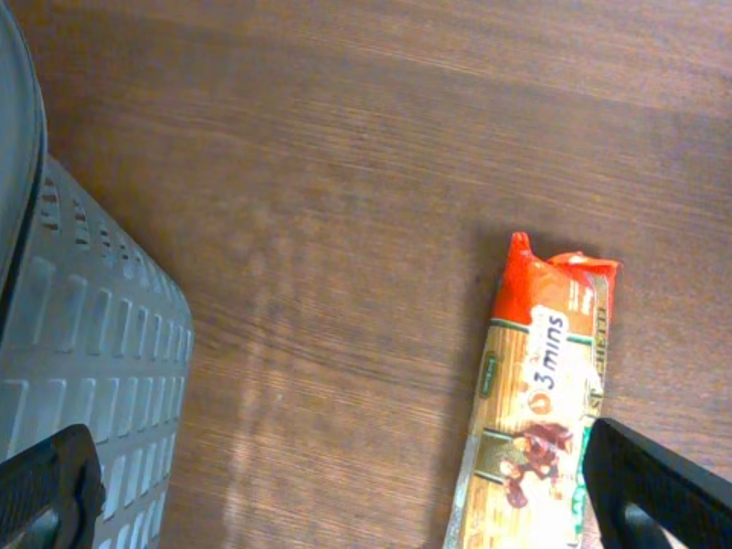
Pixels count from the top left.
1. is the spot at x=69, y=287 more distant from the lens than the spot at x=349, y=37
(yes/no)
No.
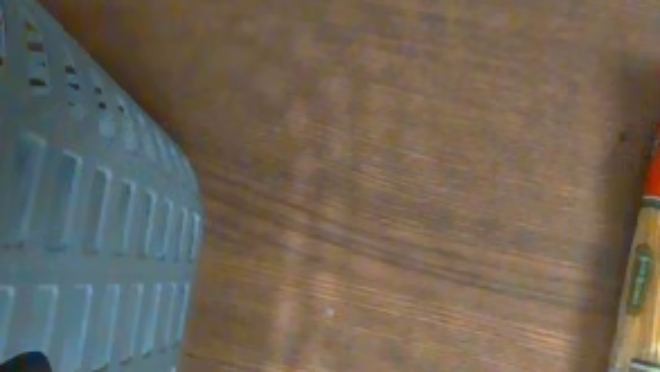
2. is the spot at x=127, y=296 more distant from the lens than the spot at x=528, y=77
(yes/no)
No.
